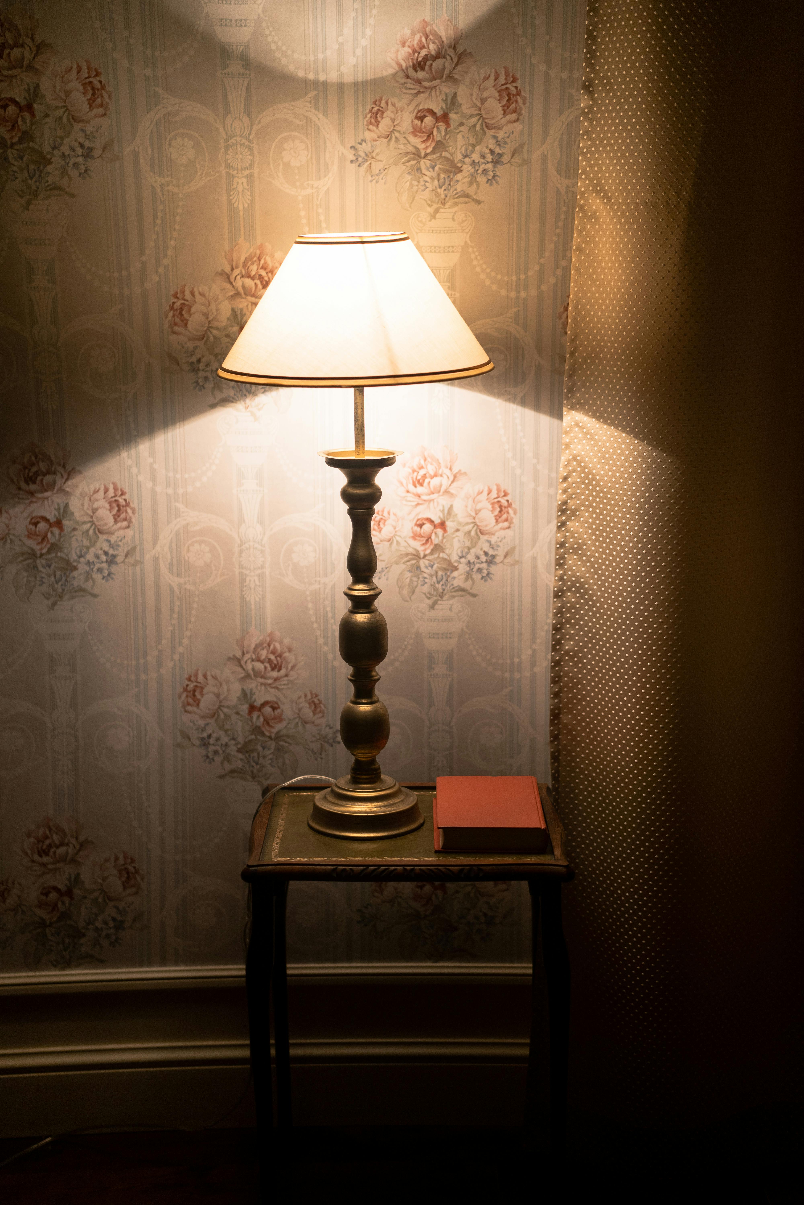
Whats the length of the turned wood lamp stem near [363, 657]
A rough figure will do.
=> roughly 0.5 m
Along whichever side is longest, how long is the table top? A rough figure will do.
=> roughly 0.3 m
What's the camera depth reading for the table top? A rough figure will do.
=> roughly 1.6 m
